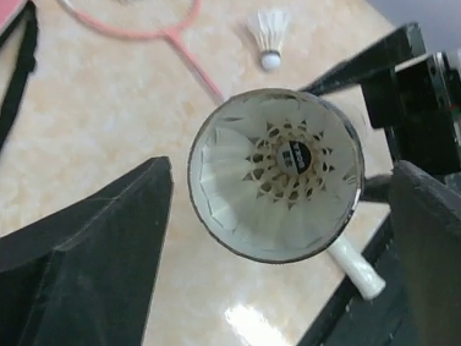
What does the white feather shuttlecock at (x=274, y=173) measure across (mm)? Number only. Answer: 67
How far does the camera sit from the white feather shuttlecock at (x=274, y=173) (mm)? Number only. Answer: 204
